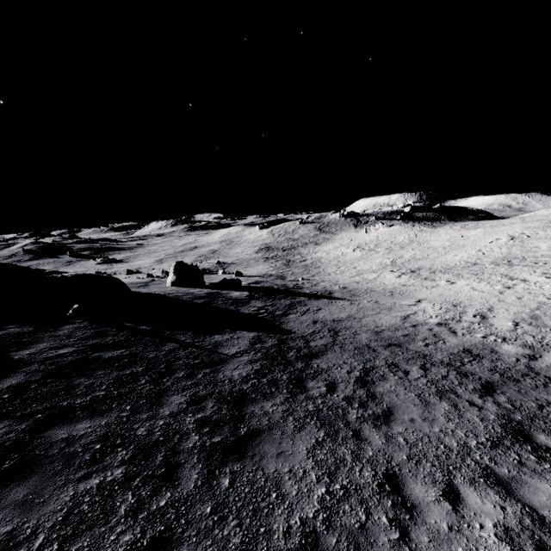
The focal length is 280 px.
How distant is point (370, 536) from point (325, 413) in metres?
3.14

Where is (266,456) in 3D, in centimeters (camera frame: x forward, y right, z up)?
(568, -19, -374)

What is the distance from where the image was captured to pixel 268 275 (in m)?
47.2

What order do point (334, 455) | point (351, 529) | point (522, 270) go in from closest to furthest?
point (351, 529), point (334, 455), point (522, 270)

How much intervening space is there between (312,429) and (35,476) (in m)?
5.35

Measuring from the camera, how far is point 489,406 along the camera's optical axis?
8016mm

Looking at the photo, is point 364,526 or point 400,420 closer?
point 364,526

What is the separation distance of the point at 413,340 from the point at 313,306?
7.70 meters

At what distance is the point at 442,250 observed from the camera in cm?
4600

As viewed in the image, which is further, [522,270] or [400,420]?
[522,270]

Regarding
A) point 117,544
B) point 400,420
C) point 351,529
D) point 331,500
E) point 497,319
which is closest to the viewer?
point 117,544

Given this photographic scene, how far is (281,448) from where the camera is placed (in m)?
5.93

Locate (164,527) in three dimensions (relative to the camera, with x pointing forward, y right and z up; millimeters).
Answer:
(4066, -1633, -3717)

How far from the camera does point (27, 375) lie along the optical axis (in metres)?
7.60

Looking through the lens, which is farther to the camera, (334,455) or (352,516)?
(334,455)

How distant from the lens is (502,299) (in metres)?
19.3

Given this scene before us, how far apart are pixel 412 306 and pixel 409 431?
14.7m

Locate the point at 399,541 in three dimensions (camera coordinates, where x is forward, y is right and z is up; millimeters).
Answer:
(4188, 1878, -4037)

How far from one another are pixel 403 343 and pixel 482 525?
9036 millimetres

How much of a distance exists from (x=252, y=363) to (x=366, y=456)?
5.02 m

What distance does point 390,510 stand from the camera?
185 inches

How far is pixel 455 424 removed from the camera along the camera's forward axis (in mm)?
7172

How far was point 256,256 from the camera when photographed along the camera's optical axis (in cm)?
7956
